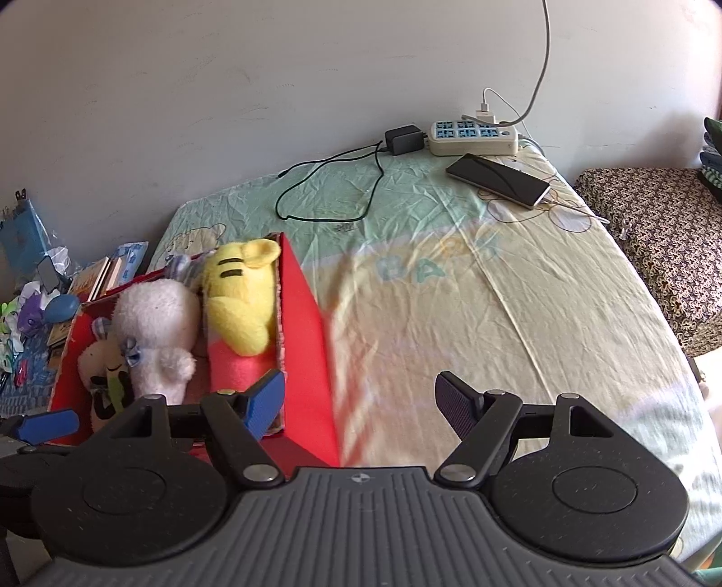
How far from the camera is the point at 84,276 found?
57.5 centimetres

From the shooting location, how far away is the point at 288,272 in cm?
28.7

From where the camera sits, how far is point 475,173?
499 millimetres

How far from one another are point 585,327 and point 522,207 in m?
0.209

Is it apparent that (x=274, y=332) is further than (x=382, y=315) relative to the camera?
No

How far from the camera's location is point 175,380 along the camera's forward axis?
204 millimetres

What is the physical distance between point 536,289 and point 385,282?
0.182 m

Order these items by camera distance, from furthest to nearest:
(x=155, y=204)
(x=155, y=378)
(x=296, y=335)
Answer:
(x=155, y=204) → (x=296, y=335) → (x=155, y=378)

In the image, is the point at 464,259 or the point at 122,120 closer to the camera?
the point at 464,259

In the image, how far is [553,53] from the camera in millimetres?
487

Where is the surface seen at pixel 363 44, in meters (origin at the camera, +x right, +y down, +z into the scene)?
(0.001, -0.447, 0.489)

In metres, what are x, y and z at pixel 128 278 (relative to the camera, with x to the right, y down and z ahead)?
(-0.499, -0.030, 0.595)

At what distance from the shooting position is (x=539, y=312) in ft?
1.096

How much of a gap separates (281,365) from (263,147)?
555mm

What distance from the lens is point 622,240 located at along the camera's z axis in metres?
0.521

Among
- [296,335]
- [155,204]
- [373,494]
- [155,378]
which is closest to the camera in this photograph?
[373,494]

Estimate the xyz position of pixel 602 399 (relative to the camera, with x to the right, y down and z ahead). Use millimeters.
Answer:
(233, 103, 255)

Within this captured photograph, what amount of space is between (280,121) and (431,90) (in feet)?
0.991

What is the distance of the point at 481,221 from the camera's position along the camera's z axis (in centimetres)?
44.1

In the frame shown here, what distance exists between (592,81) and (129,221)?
1163 mm

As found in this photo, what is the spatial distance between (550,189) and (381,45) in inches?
15.31

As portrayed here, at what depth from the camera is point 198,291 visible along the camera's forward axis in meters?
0.267
